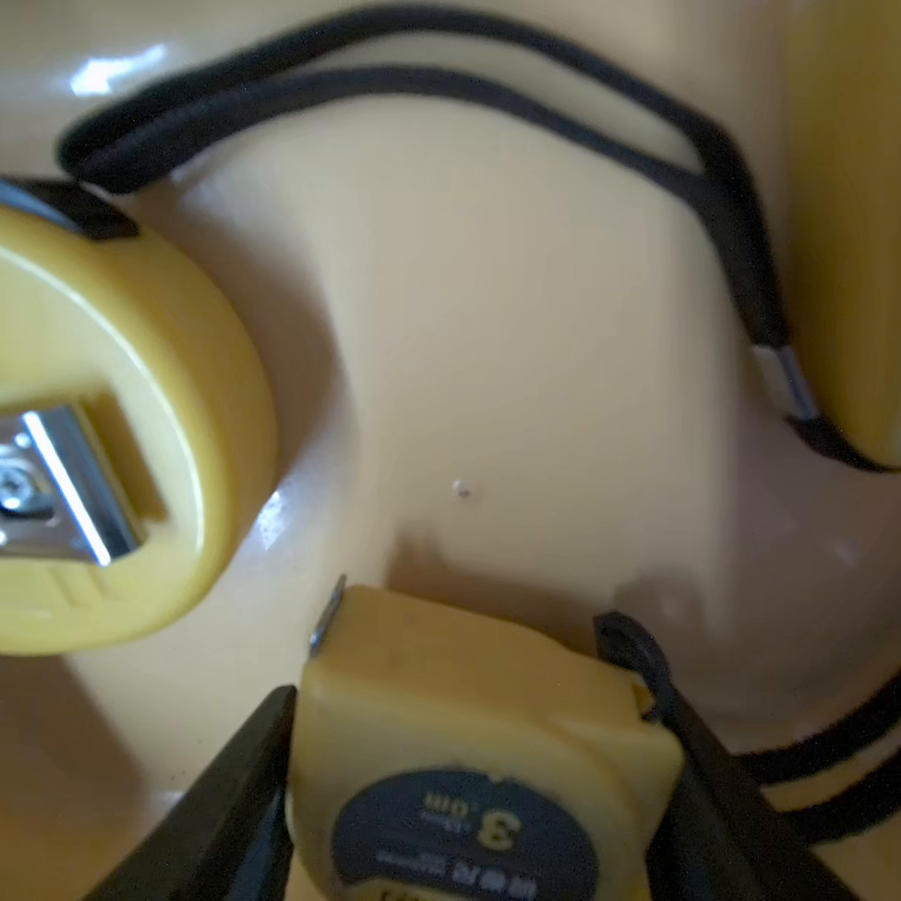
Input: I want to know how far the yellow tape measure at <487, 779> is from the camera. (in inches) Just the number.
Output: 2.7
